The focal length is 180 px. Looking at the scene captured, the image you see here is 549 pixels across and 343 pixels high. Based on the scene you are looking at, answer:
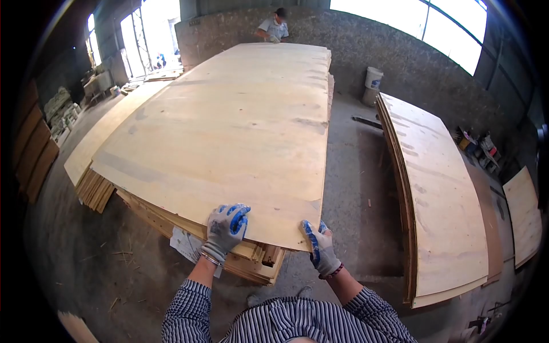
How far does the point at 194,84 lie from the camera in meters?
1.01

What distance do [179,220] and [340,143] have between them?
2011mm

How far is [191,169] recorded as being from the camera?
544 mm

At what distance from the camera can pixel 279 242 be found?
0.42m

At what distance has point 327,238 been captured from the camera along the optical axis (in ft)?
1.34

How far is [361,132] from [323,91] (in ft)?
5.07

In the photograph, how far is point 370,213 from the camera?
148.9 centimetres

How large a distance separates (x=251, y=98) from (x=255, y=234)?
0.68 meters

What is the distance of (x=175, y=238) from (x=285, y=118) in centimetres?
62.6

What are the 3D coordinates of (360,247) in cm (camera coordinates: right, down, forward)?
(69.4, 69.1, 132.6)

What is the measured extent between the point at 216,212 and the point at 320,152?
0.39m

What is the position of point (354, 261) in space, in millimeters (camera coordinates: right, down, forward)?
(622, 797, 1276)

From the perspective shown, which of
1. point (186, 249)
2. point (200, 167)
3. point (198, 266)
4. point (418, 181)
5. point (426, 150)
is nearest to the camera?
point (198, 266)

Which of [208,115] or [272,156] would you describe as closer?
[272,156]

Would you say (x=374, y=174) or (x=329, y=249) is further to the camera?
(x=374, y=174)

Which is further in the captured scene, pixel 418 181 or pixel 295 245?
pixel 418 181

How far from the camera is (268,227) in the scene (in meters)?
0.44

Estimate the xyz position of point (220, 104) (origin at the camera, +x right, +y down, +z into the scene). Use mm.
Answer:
(-310, -326, 810)

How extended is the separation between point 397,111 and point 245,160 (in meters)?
2.05

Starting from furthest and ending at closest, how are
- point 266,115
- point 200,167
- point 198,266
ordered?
point 266,115
point 200,167
point 198,266

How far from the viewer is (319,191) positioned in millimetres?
513

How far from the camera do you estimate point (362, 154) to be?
6.303 feet

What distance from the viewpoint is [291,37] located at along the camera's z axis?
8.171 feet
